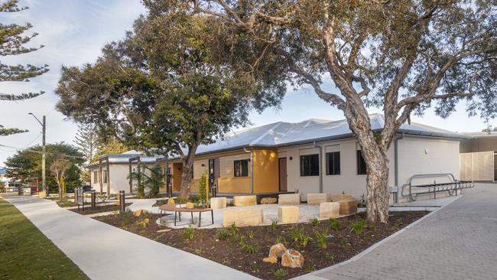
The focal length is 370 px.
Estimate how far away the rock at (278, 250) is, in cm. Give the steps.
Edges: (269, 249), (286, 249)
Real span ≈ 32.2 cm
Apparent span = 286 - 269 = 17 px
Distance = focal length * real span / apparent span = 370 * 32.2 / 17 = 700.8 cm
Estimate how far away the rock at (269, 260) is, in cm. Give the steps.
Edges: (262, 259), (278, 259)
Real span ≈ 27.7 cm
Apparent span = 278 - 262 = 16 px
Distance = focal length * real span / apparent span = 370 * 27.7 / 16 = 640.6 cm
